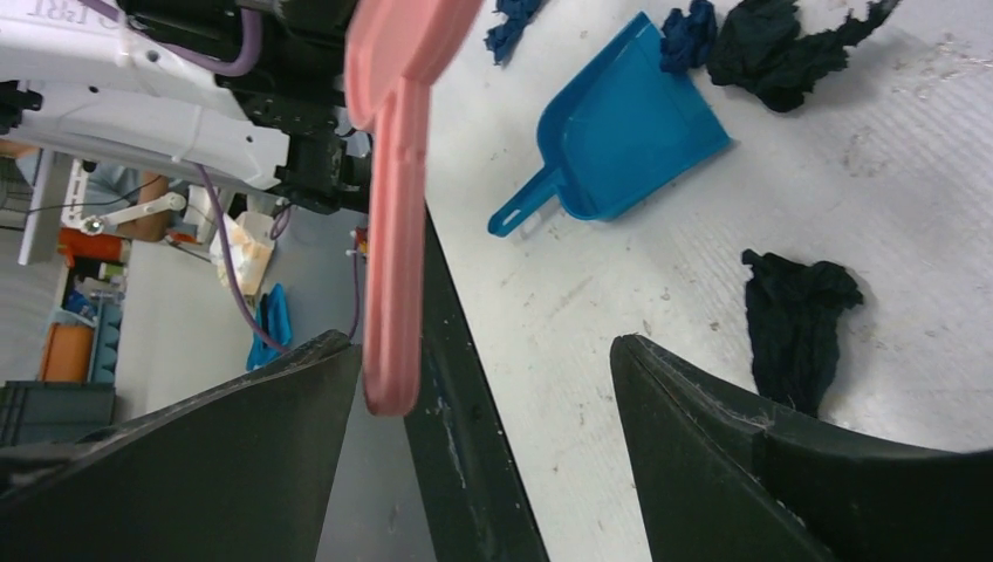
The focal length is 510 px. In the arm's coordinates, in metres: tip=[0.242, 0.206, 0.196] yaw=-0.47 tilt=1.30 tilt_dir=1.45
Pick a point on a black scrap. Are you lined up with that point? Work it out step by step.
Black scrap: at (771, 61)
Spot straight below the gripper: (751, 372)
Offset right in the image ≈ 0.037 m
Offset up in the image ≈ 0.155 m
Image right, in the arm's axes = (cos(yaw), sin(yaw)) = (cos(-0.47), sin(-0.47)) = (0.892, -0.453)
Image up, in the arm's axes = (-sin(yaw), cos(yaw)) = (0.453, 0.892)
Move = offset right * image right + offset up * image up = 0.037 * (0.892, -0.453) + 0.155 * (0.453, 0.892) = (0.103, 0.121) m
New position = tip + move = (0.242, 0.206) + (0.103, 0.121) = (0.345, 0.327) m
Length of the move = sqrt(0.103^2 + 0.121^2) = 0.159 m
Lined up (within 0.02 m)? 0.159 >= 0.02, so no
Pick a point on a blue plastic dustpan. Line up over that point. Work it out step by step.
Blue plastic dustpan: at (629, 128)
Spot straight below the gripper: (751, 372)
Offset right in the image ≈ -0.067 m
Offset up in the image ≈ 0.174 m
Image right, in the arm's axes = (cos(yaw), sin(yaw)) = (cos(-0.47), sin(-0.47)) = (0.892, -0.453)
Image up, in the arm's axes = (-sin(yaw), cos(yaw)) = (0.453, 0.892)
Move = offset right * image right + offset up * image up = -0.067 * (0.892, -0.453) + 0.174 * (0.453, 0.892) = (0.019, 0.186) m
New position = tip + move = (0.242, 0.206) + (0.019, 0.186) = (0.261, 0.392) m
Length of the move = sqrt(0.019^2 + 0.186^2) = 0.187 m
Already lined up (within 0.02 m)? 0.187 >= 0.02, so no
